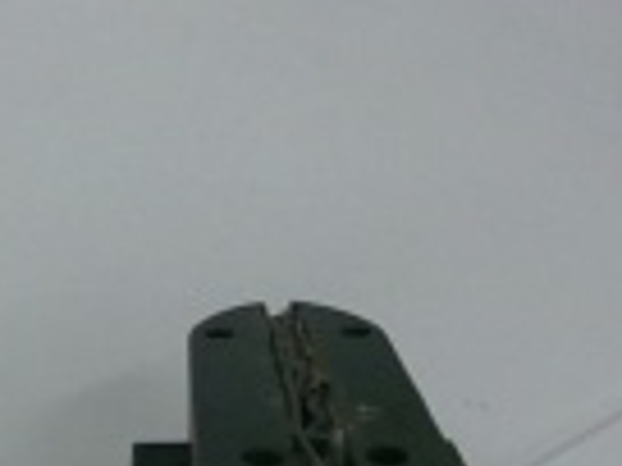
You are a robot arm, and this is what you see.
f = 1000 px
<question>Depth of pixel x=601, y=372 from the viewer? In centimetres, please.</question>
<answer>12.9 centimetres</answer>
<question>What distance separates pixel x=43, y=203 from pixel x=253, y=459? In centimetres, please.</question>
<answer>7.3 centimetres</answer>
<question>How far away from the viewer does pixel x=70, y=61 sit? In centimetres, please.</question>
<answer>17.3 centimetres</answer>
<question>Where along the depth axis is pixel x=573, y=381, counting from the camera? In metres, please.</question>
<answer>0.124 metres</answer>
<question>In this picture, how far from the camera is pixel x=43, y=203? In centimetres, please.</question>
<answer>13.8 centimetres</answer>
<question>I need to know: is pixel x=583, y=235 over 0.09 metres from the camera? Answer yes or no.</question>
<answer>yes</answer>
